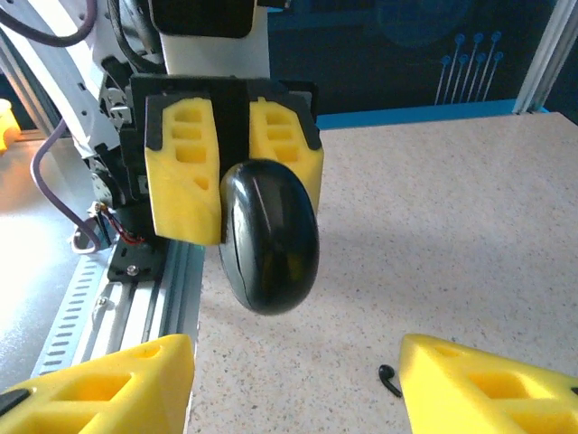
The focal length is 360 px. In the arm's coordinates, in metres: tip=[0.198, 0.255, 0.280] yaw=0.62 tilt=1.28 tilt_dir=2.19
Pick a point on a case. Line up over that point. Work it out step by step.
Case: at (269, 240)
Spot straight below the gripper: below the picture
Gap right in the picture ≈ -0.006 m
Gap up in the picture ≈ 0.020 m
Picture right, in the arm's axes = (cos(yaw), sin(yaw)) = (cos(0.62), sin(0.62)) = (0.814, 0.581)
Picture up, in the arm's axes = (-sin(yaw), cos(yaw)) = (-0.581, 0.814)
Move = gap right × picture right + gap up × picture up = -0.006 × (0.814, 0.581) + 0.020 × (-0.581, 0.814) = (-0.017, 0.013) m
Goal = tip + move = (0.198, 0.255) + (-0.017, 0.013) = (0.181, 0.268) m
Distance to move = √((-0.017)² + 0.013²) = 0.021 m
Already lined up (within 0.02 m)? 0.021 ≥ 0.02, so no
